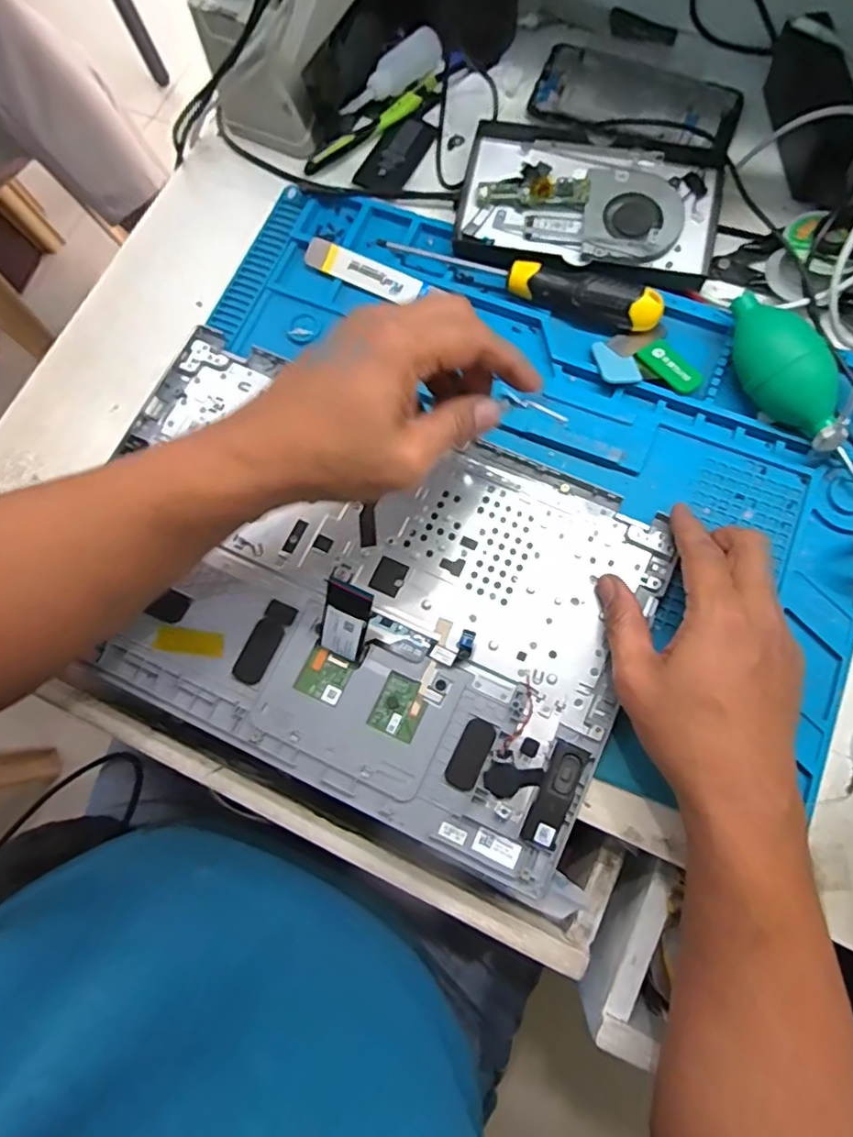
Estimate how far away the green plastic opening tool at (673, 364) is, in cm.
40.1
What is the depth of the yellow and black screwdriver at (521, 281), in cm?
41.3
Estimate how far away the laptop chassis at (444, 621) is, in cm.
36.6
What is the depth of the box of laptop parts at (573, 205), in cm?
42.5
